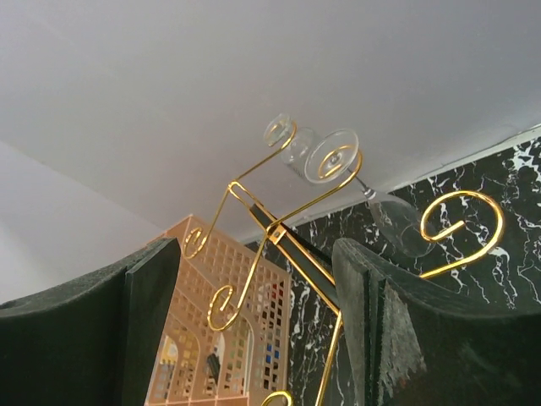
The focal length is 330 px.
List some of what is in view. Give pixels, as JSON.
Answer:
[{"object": "clear wine glass", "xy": [394, 222]}]

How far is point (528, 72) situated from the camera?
47.5 cm

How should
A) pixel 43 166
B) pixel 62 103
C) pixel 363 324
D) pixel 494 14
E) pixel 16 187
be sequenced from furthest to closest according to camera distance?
pixel 43 166
pixel 16 187
pixel 62 103
pixel 494 14
pixel 363 324

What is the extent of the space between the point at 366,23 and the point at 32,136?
0.763 metres

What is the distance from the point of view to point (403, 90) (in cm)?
52.9

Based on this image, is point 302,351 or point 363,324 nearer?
point 363,324

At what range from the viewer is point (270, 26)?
48.7 centimetres

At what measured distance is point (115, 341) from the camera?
8.9 cm

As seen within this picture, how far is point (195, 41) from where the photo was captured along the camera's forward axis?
527 mm

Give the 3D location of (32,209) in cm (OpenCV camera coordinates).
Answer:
(-56.7, 0.8, 78.2)

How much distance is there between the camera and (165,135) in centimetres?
70.3

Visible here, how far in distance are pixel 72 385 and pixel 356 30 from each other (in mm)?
519

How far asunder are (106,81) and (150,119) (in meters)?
0.102

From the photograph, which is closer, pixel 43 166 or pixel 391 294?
pixel 391 294

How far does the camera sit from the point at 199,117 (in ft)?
2.126

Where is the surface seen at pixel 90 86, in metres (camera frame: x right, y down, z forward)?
(-0.344, -0.228, 0.629)

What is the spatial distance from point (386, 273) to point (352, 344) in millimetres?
38

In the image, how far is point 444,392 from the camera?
0.063 m
